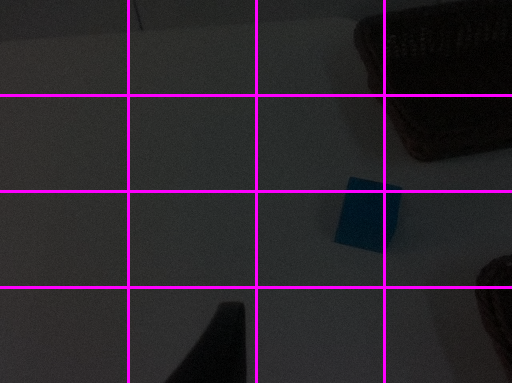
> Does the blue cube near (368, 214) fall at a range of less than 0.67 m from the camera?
yes
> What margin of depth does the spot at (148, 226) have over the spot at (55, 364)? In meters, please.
The spot at (148, 226) is more remote from the camera than the spot at (55, 364) by 0.073 m.
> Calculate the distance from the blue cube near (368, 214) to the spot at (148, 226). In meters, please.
A string stretched from the blue cube near (368, 214) to the spot at (148, 226) would measure 0.217 m.
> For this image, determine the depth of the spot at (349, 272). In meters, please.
From the lens, the spot at (349, 272) is about 0.464 m away.
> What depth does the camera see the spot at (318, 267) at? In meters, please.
The spot at (318, 267) sits 0.468 m from the camera.
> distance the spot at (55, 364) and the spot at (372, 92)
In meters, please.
The actual distance between the spot at (55, 364) and the spot at (372, 92) is close to 0.443 m.
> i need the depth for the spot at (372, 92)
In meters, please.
Along the camera's viewing axis, the spot at (372, 92) is 0.590 m out.
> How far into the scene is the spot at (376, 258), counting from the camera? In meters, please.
The spot at (376, 258) is at a depth of 0.472 m.
